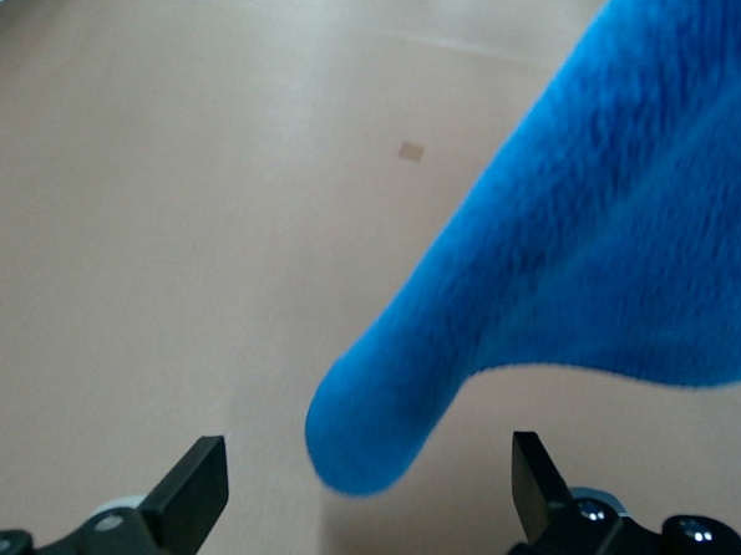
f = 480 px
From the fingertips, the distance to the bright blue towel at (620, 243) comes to 10.3 cm.
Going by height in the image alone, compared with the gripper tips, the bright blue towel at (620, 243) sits higher.
